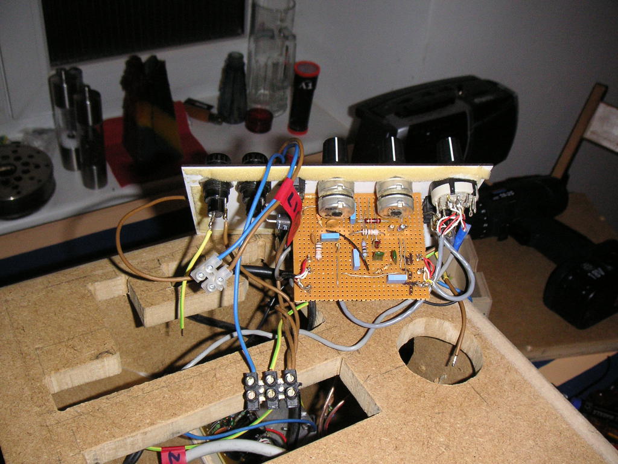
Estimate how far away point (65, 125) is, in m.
1.137
